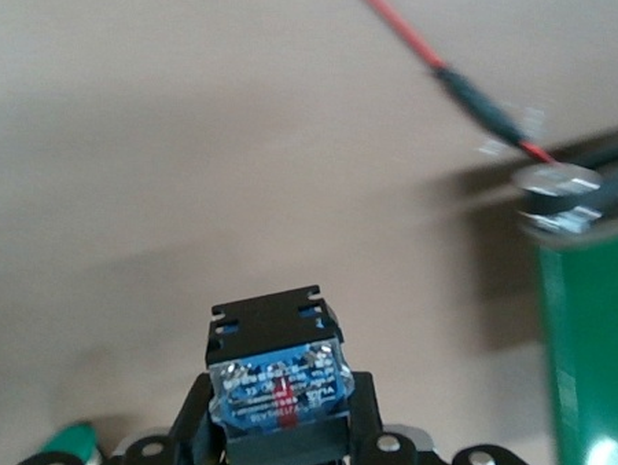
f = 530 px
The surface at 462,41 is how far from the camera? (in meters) 0.247 meters
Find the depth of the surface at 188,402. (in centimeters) 14.4 centimeters
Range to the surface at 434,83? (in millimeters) 253 millimeters
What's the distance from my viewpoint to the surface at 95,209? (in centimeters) 26.1 centimeters
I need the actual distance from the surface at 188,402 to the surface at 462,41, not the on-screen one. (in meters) 0.200 meters
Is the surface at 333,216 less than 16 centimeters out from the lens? nope
